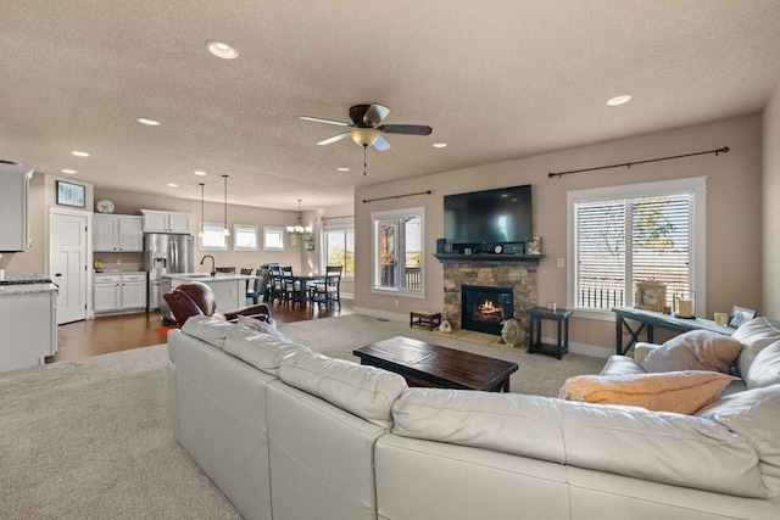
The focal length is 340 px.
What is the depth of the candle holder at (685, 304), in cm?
357.0
